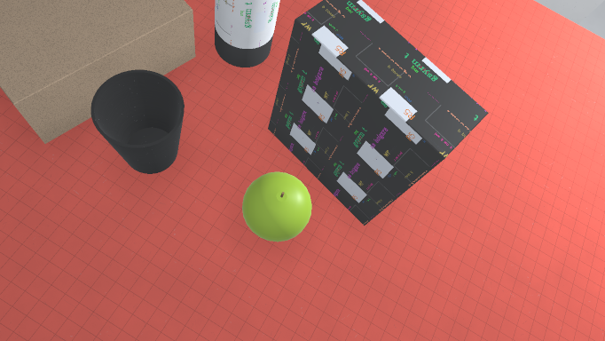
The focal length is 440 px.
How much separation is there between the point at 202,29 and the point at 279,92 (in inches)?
7.74

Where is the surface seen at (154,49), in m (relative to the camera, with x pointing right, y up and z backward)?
(-0.170, 0.139, -0.505)

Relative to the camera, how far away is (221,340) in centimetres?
45.8

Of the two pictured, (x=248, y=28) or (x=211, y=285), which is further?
(x=248, y=28)

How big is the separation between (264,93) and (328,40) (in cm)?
21.8

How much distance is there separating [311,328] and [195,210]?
0.182 meters

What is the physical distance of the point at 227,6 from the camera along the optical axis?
0.492 meters

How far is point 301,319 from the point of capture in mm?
481

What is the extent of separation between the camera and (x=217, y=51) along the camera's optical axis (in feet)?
1.912

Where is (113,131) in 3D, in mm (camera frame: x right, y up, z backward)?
(-203, 42, -472)

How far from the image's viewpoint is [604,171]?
63.2cm

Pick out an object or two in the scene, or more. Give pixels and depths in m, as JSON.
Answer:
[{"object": "cup", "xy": [140, 118], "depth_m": 0.506}, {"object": "box", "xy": [365, 106], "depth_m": 0.381}]

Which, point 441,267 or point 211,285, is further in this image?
point 441,267

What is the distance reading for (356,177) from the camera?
0.471 m

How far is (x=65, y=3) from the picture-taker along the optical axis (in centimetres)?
46.9

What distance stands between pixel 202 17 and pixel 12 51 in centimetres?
24.4

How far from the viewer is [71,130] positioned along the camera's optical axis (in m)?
0.511
